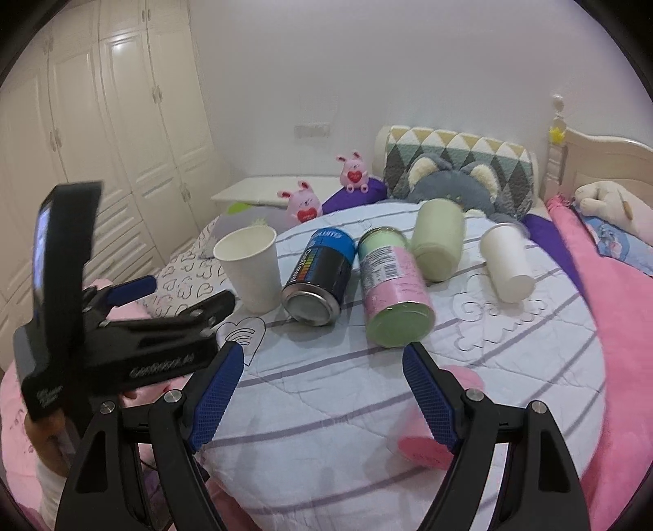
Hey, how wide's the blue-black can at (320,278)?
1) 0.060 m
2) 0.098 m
1
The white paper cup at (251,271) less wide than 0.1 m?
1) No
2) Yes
2
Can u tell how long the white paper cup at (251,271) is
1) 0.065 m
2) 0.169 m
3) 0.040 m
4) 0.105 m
4
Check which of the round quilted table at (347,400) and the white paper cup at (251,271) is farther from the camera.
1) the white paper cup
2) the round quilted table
1
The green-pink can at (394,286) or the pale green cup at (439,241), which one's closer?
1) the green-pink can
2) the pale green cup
1
